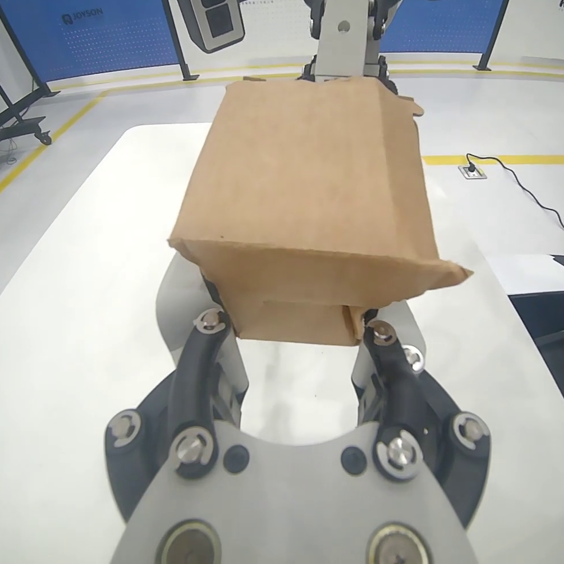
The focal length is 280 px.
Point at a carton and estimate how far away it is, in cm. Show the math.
Pixel: (302, 188)
Edges: (177, 250), (423, 174)
Size in pixels = √((423 − 177)² + (250 − 174)²) = 257 px
Actual size ≈ 7.6 cm
Depth = focal length × actual size / size in pixels = 280 × 7.6 / 257 = 8.3 cm
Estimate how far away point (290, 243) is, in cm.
6.9
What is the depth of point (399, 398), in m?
0.071
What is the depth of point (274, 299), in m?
0.095
